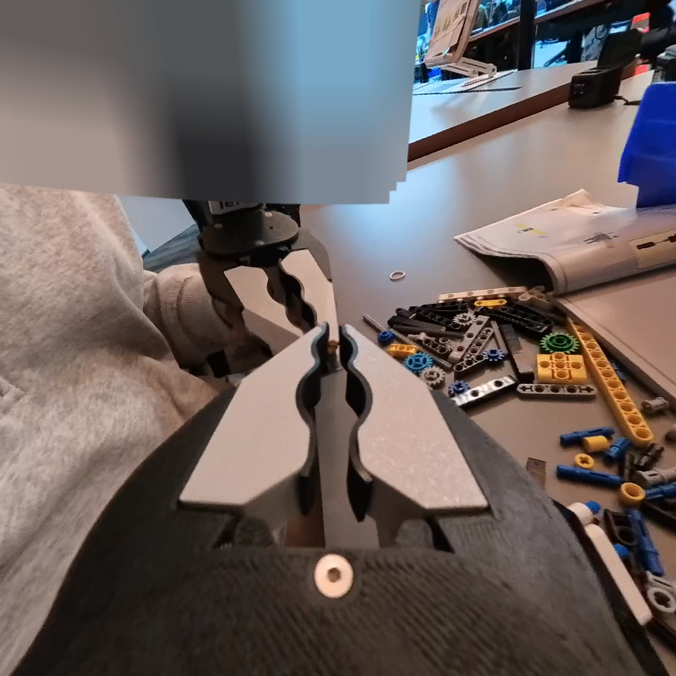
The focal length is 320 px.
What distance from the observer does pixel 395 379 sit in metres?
0.10

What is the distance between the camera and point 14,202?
0.18 m

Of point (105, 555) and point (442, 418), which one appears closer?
point (105, 555)

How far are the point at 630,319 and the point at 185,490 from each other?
10.39 inches

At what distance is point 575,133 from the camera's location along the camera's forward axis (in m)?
0.54

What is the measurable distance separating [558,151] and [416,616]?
0.64 m

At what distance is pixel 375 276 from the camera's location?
0.38m

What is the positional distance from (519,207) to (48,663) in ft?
1.58

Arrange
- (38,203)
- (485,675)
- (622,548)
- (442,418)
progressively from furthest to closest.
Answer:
(38,203), (622,548), (442,418), (485,675)

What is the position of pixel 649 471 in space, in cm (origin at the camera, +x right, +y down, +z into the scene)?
(14.0, 6.1, 14.2)

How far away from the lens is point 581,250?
9.38 inches

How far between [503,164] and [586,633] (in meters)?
0.62

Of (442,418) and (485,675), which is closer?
(485,675)

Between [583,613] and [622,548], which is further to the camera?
[622,548]

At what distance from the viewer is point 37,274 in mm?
179

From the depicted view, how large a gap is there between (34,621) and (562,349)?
29.3cm

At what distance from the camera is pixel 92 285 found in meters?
0.21

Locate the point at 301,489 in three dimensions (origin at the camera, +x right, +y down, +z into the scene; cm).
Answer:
(-0.8, 3.4, 6.9)

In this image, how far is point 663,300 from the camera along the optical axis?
21.3 centimetres

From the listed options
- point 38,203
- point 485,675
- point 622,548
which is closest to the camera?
point 485,675

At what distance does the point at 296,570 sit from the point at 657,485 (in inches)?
6.86

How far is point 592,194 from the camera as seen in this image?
36.6cm

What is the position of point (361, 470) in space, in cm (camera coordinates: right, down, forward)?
(0.5, 3.0, 7.0)
